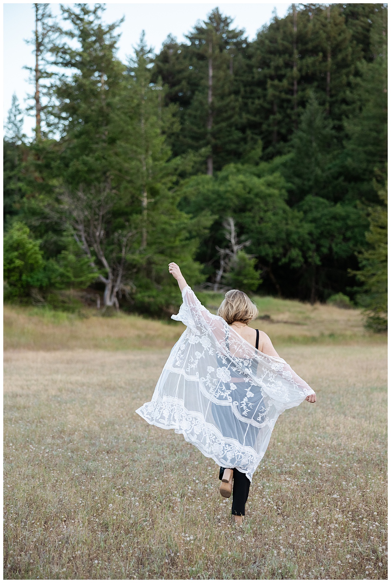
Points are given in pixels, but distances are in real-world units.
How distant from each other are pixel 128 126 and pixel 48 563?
89.6ft

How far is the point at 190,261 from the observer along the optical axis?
2912 cm

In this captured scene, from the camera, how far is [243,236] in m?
39.1

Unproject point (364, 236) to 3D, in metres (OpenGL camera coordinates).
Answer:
(14.65, 4.75, -39.78)

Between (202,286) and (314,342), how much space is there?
15707mm

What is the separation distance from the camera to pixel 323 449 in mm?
6090

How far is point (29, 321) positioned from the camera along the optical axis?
21.4 m

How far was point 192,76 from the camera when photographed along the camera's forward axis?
159 feet

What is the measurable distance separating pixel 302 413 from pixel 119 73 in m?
29.5

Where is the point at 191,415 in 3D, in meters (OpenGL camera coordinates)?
(-0.04, -1.18, -4.38)

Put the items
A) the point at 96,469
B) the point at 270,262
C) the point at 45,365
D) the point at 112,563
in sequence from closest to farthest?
the point at 112,563 < the point at 96,469 < the point at 45,365 < the point at 270,262

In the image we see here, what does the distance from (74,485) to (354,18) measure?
193 ft

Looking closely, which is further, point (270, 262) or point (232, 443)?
point (270, 262)

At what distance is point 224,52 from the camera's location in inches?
1800

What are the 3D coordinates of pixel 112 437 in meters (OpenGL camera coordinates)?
(-1.19, -2.09, -6.58)

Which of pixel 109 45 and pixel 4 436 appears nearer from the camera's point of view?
pixel 4 436

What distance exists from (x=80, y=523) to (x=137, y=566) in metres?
0.78

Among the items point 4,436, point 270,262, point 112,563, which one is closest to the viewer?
point 112,563

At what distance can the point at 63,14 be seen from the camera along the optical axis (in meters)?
30.9

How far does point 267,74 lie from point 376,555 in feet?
164

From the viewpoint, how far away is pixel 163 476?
5043 millimetres

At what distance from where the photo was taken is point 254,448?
4.24 metres
